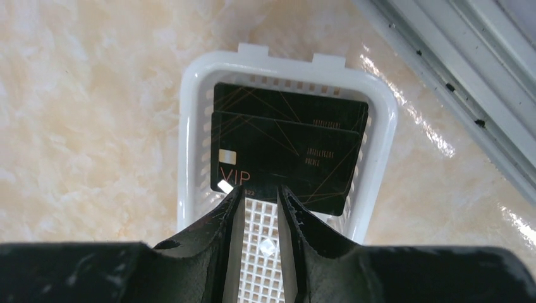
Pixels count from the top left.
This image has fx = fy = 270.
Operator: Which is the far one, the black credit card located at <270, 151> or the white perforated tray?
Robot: It would be the black credit card.
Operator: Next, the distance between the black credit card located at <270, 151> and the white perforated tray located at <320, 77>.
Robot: My estimate is 2.2 inches.
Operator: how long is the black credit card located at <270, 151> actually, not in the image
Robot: Best guess, 3.4 inches.
